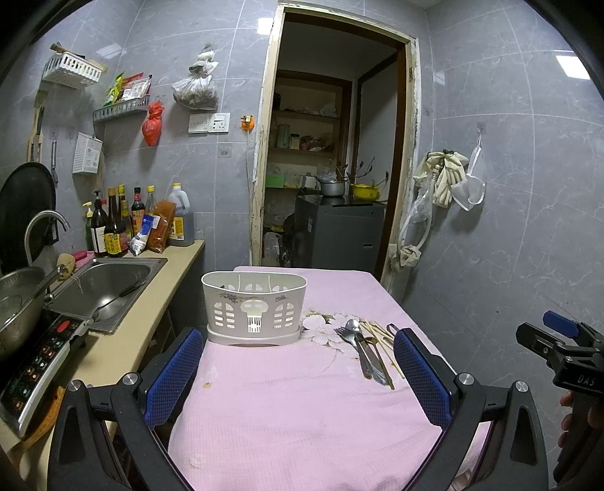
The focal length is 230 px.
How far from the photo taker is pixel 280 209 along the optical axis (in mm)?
2192

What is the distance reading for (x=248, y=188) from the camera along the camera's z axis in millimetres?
907

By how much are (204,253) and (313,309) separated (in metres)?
0.634

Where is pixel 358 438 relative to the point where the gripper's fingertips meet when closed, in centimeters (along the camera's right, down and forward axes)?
(8.3, 20.5, 11.4)

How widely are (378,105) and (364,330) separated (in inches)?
68.56

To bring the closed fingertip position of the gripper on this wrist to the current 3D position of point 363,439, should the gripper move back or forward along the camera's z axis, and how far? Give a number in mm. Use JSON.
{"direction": "forward", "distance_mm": 111}

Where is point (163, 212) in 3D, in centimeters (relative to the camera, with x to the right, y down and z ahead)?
(-51.5, -19.6, 77.0)

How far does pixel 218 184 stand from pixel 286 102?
1.586 m

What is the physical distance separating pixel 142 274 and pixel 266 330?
55.5 cm

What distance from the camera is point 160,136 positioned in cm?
73.6

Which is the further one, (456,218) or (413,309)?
(413,309)

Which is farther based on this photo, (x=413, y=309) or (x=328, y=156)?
(x=328, y=156)

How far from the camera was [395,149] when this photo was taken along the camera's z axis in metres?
1.045

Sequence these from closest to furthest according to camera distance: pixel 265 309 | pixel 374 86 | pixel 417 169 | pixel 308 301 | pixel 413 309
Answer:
pixel 265 309, pixel 308 301, pixel 417 169, pixel 413 309, pixel 374 86

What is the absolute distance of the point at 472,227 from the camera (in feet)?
2.438

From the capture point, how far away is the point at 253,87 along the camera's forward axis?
2.417ft

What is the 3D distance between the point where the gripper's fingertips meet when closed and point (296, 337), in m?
0.337

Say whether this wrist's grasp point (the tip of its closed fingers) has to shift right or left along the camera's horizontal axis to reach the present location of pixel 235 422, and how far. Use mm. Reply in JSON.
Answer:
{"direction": "left", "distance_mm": 87}

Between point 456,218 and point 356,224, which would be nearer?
point 456,218

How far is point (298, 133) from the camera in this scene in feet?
6.635

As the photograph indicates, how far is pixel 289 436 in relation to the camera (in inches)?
9.71

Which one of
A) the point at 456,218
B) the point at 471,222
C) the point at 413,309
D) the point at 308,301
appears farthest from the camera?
the point at 413,309

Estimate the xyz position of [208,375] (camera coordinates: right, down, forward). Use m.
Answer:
(-0.148, 0.186, 0.334)

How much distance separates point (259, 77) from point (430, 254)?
1119 mm

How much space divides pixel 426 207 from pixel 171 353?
1.075 meters

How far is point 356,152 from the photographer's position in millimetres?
1885

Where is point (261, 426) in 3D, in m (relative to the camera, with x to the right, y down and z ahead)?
(-0.051, 0.223, 0.258)
